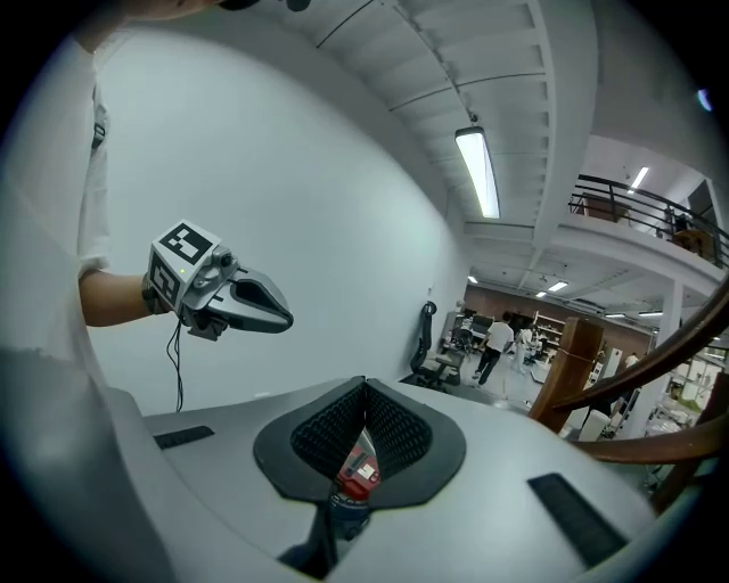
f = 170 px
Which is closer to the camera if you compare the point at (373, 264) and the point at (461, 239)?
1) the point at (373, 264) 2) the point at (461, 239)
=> 1
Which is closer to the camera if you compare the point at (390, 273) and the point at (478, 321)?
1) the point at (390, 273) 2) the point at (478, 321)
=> 1
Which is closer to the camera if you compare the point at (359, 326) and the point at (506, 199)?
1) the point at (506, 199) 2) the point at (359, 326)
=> 2
